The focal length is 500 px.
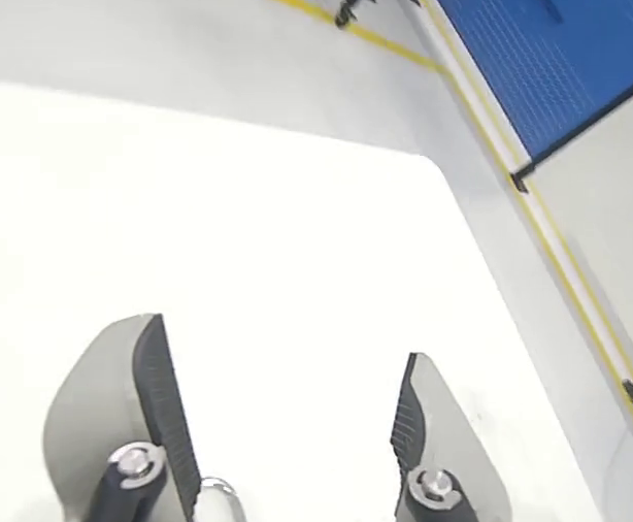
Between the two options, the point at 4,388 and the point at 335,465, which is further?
the point at 335,465

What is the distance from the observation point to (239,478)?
0.29 metres

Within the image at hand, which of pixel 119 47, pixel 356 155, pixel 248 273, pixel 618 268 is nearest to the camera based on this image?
pixel 248 273

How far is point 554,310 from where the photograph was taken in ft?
8.62

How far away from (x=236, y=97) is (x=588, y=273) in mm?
2278

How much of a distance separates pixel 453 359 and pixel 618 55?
2988 mm

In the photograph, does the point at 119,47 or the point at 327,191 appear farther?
the point at 119,47

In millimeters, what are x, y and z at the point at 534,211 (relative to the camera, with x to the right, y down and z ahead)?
(1306, -286, 3098)

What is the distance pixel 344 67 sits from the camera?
237.1 centimetres

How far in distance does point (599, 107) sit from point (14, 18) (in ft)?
9.23

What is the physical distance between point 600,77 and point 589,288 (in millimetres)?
1134

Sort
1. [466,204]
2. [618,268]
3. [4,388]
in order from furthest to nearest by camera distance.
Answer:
[618,268]
[466,204]
[4,388]

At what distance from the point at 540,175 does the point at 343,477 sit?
316.8cm

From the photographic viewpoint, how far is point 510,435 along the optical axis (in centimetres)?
51.2

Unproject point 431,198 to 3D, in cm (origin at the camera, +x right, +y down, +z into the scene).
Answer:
(14.3, -7.6, 64.9)

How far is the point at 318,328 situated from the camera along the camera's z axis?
1.313 ft

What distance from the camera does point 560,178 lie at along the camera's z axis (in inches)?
120.48

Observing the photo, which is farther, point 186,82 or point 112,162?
point 186,82

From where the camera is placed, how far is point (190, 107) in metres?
1.55

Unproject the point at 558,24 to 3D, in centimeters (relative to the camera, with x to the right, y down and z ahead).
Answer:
(133.9, -129.7, 302.7)

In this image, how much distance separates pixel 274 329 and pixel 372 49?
100.87 inches

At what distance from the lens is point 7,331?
0.814 feet

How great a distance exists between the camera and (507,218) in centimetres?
279.9
